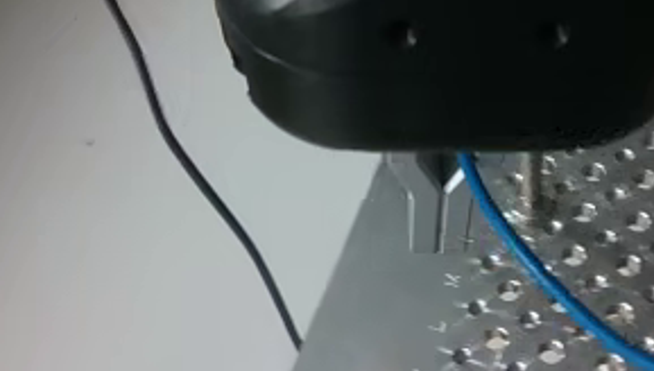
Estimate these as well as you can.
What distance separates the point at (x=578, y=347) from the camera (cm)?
approx. 23.8 centimetres

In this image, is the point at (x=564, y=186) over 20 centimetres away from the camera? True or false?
true

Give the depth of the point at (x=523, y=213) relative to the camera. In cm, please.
approx. 27.4 centimetres

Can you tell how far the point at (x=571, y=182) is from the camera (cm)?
approx. 27.6 centimetres

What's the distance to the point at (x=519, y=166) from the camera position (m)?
approx. 0.287 metres

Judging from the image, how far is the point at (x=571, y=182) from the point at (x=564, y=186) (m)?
approx. 0.003 metres

